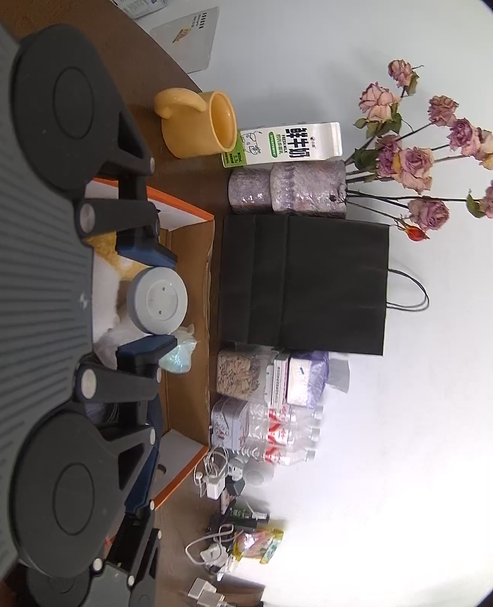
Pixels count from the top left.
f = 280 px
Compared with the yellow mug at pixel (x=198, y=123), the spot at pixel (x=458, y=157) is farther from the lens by two inches.
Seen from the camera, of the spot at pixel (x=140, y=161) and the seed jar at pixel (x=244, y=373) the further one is the seed jar at pixel (x=244, y=373).
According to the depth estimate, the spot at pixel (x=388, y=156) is fifteen inches from the camera.
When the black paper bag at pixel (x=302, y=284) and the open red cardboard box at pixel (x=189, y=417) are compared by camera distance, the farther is the black paper bag.
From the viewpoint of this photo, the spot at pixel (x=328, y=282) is twenty inches away.
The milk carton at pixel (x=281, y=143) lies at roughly eighteen inches from the camera.
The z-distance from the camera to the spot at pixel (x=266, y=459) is twenty-four inches.
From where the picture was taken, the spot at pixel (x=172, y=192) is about fifteen inches away.
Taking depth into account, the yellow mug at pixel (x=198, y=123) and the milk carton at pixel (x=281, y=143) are eight inches apart.
